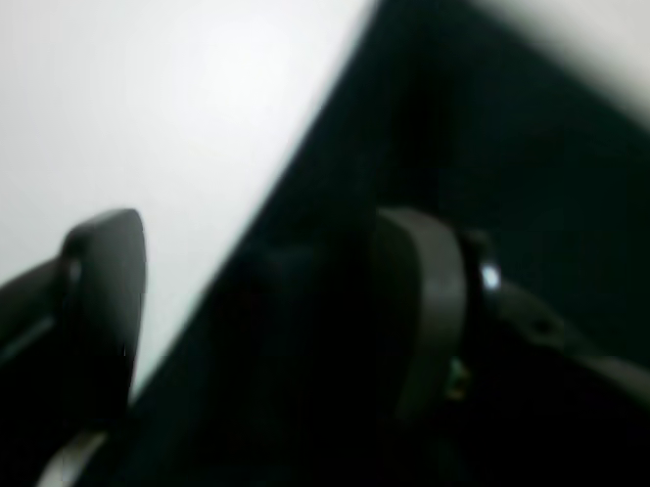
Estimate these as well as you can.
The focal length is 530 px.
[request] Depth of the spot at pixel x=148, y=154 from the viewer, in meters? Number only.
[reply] 0.130
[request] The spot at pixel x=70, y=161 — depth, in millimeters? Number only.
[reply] 125
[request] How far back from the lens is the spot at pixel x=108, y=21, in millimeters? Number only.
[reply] 131
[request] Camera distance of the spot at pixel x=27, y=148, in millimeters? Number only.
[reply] 122
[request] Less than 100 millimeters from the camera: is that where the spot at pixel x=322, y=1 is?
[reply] no
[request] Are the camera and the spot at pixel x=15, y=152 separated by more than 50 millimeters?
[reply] yes
